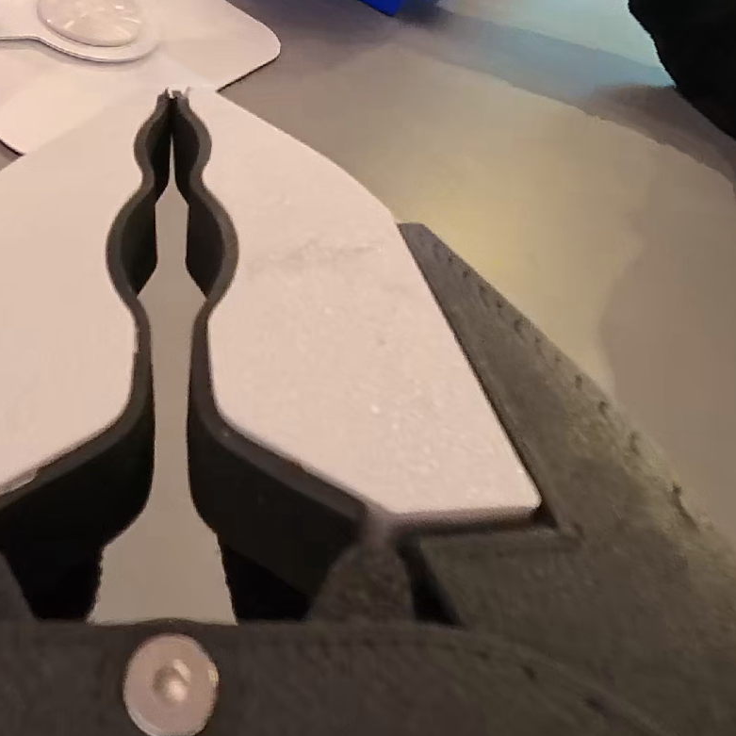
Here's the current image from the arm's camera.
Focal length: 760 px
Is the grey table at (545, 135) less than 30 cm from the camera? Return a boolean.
False
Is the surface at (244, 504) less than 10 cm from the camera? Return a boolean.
True
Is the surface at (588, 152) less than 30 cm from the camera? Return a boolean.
False
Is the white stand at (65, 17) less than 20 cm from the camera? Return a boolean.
False
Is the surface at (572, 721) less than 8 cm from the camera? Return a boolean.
True
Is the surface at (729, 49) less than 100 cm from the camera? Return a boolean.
True
